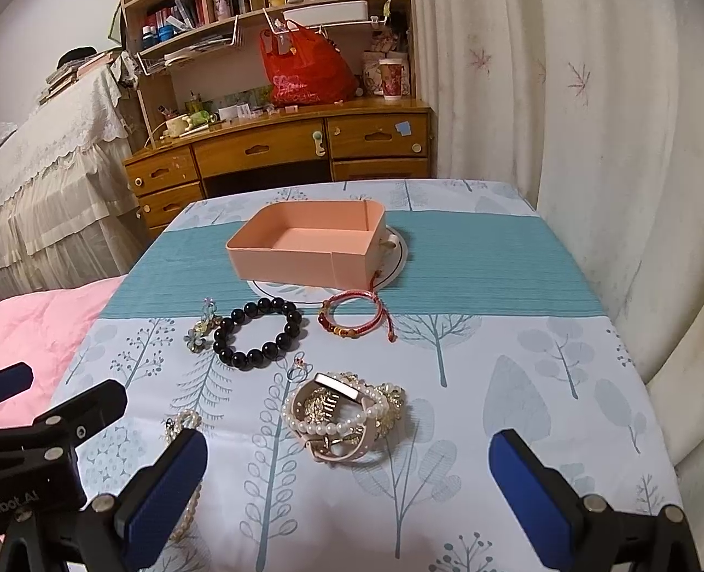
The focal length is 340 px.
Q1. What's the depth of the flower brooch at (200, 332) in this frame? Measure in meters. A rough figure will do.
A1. 0.33

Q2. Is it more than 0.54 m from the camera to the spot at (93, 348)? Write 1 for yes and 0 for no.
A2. 0

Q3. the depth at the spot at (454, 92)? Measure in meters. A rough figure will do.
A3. 0.69

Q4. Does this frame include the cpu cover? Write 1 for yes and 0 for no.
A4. 0

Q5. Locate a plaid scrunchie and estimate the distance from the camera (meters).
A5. not in the image

